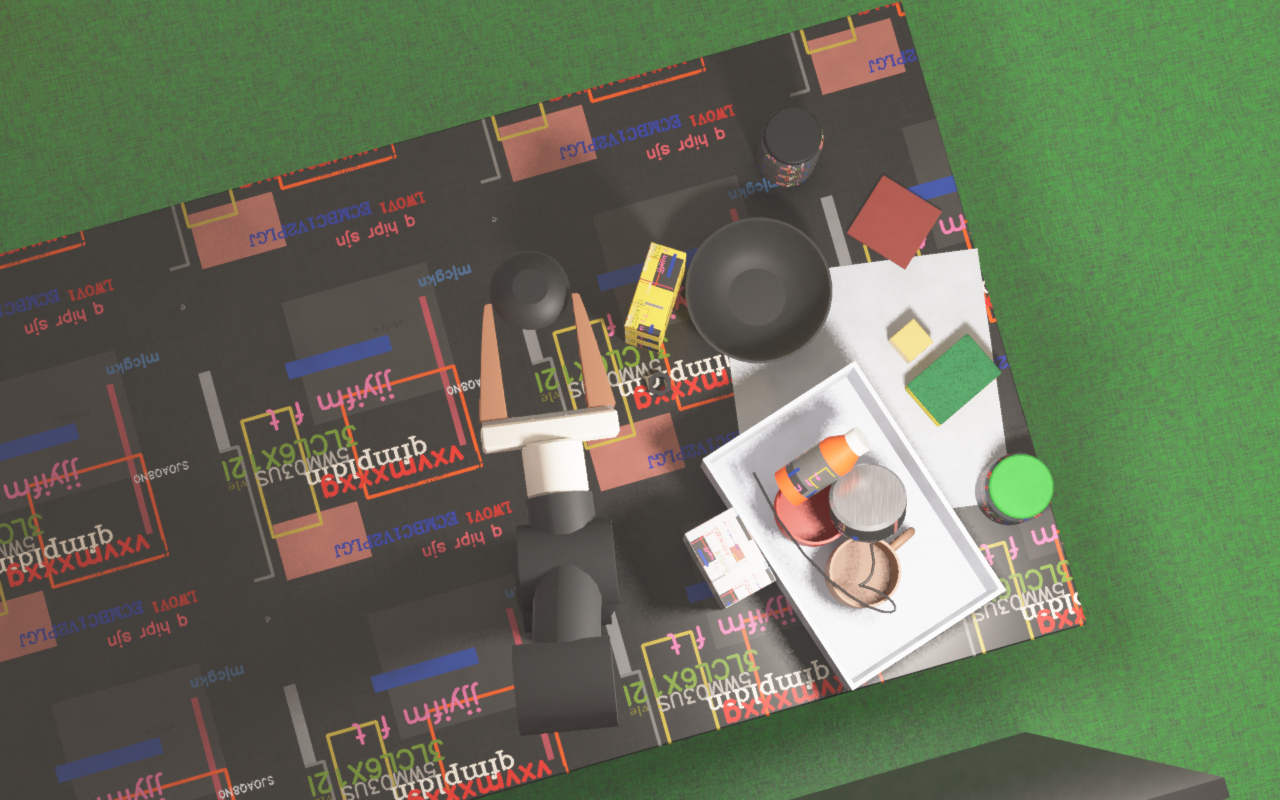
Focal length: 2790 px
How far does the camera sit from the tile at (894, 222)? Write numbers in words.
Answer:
three hundred twenty centimetres
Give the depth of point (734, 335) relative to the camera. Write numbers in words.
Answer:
three hundred eighteen centimetres
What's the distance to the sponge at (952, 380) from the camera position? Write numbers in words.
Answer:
three hundred fifteen centimetres
